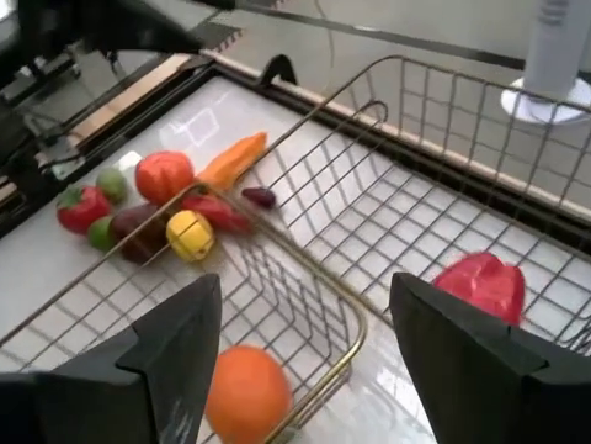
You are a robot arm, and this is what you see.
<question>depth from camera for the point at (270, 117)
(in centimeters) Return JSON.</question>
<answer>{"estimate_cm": 62.3}</answer>
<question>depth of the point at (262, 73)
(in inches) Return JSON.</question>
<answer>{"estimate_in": 25.8}</answer>
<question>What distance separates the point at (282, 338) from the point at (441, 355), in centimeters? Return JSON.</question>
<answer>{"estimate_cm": 32.6}</answer>
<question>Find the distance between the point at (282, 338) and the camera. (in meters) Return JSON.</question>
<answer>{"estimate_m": 0.394}</answer>
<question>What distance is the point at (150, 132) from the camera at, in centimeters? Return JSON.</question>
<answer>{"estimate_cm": 69.7}</answer>
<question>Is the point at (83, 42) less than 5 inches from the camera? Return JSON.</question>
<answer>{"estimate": false}</answer>
